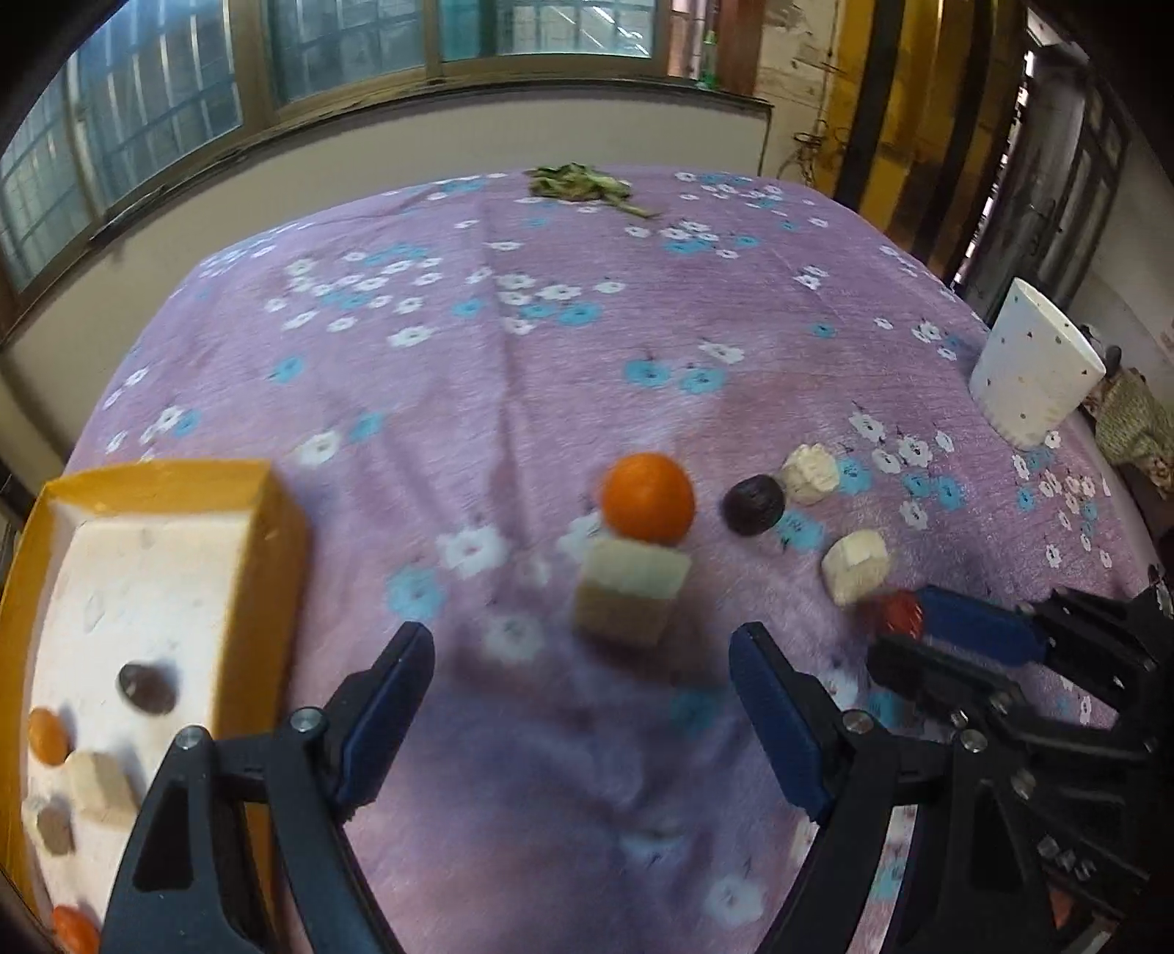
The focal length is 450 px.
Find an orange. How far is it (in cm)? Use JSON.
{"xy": [648, 498], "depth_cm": 14.9}
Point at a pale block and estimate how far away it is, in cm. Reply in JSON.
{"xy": [629, 591], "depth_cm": 13.1}
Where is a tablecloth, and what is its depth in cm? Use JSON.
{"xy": [513, 411], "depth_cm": 20.4}
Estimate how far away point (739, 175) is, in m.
0.468
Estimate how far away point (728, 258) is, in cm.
31.4
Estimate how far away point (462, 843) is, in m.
0.109
